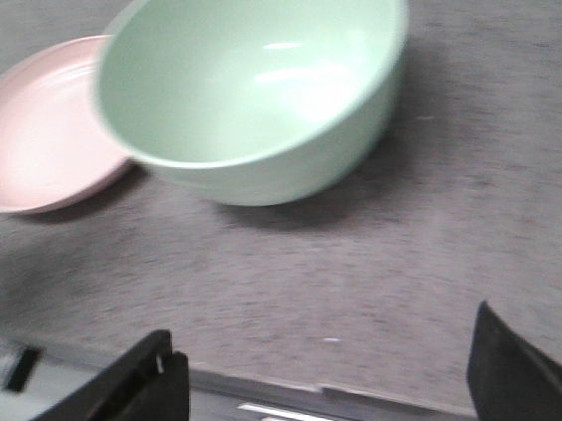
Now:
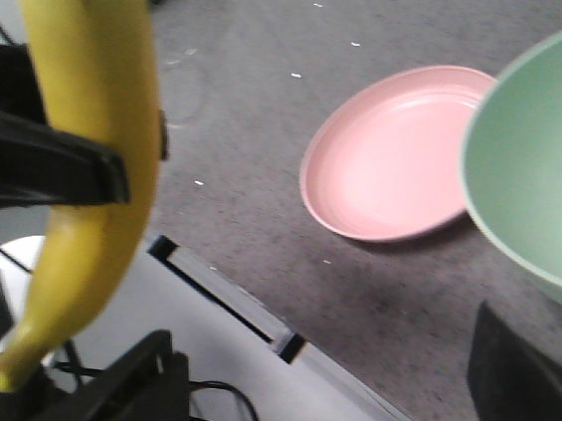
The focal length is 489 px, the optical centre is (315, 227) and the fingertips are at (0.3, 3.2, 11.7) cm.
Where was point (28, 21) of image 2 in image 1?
out of view
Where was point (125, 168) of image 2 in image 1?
out of view
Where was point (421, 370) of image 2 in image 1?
[123, 309]
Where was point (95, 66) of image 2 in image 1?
out of view
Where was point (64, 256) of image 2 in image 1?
out of view
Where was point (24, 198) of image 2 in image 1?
out of view
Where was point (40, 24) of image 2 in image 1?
out of view
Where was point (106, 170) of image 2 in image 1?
out of view
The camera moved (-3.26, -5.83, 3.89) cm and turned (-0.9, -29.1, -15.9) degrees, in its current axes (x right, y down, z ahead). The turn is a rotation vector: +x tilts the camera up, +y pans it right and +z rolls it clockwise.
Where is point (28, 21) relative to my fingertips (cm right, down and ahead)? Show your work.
In image 1: out of view, so can't triangulate
Estimated depth ≈ 16.0 cm
Right of the camera = (x − centre x) × depth / focal length = (28 − 315) × 16.0 / 489 = -9.4 cm
Down from the camera = (y − centre y) × depth / focal length = (21 − 227) × 16.0 / 489 = -6.7 cm
Offset = (right, down, depth) − fingertips = (-9.4, -6.7, 16.0) − (0.3, 3.2, 11.7) = (-9.7, -9.9, 4.3) cm
Would the fingertips close on that exact spot? no
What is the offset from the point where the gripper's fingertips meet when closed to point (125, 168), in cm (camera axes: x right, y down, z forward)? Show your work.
In image 1: out of view, so can't triangulate
Estimated depth ≈ 18.9 cm
Right of the camera = (x − centre x) × depth / focal length = (125 − 315) × 18.9 / 489 = -7.3 cm
Down from the camera = (y − centre y) × depth / focal length = (168 − 227) × 18.9 / 489 = -2.3 cm
Offset = (right, down, depth) − fingertips = (-7.3, -2.3, 18.9) − (0.3, 3.2, 11.7) = (-7.6, -5.5, 7.2) cm
Would the fingertips close on that exact spot? no
